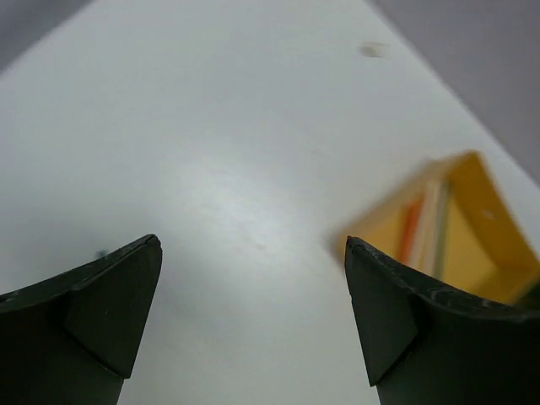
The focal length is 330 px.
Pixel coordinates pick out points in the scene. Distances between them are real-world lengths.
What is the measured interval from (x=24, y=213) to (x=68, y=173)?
0.188 feet

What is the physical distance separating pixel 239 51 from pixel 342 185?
20.2 centimetres

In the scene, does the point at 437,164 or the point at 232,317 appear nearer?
the point at 232,317

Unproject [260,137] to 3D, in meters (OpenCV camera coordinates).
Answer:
(-0.004, -0.079, 0.388)

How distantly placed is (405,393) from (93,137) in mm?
359

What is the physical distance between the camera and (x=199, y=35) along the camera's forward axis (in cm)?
37.9

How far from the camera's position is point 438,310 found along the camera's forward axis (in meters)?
0.069

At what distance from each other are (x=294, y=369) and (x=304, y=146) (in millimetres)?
263

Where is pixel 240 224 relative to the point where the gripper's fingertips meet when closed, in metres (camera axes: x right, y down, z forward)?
(-0.020, 0.004, 0.227)

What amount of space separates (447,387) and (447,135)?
0.460m

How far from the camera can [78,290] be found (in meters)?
0.085

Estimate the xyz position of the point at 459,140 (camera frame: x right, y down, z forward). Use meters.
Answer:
(0.272, -0.091, 0.456)

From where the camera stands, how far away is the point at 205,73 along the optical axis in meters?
0.378

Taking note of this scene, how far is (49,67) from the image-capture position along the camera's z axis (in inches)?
13.39

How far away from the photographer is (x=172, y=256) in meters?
0.357

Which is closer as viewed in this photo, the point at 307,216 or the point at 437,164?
the point at 307,216

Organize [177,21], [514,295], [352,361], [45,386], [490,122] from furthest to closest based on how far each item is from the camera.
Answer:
[490,122]
[514,295]
[352,361]
[177,21]
[45,386]

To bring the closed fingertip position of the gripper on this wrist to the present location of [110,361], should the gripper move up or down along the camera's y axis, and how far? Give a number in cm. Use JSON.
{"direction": "down", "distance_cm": 3.1}

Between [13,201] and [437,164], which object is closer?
[13,201]

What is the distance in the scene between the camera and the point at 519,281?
439 millimetres

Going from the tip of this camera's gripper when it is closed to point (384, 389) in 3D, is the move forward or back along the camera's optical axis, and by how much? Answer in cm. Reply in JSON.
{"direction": "back", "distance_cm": 5.0}

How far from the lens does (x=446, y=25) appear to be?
419mm

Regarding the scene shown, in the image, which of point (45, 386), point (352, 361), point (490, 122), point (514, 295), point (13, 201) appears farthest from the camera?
point (490, 122)

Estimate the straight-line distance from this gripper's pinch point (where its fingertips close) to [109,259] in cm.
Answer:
6.1

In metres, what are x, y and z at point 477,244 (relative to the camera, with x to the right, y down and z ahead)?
(0.295, 0.053, 0.453)

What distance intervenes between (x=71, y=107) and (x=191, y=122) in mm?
124

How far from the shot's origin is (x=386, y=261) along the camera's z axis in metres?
0.108
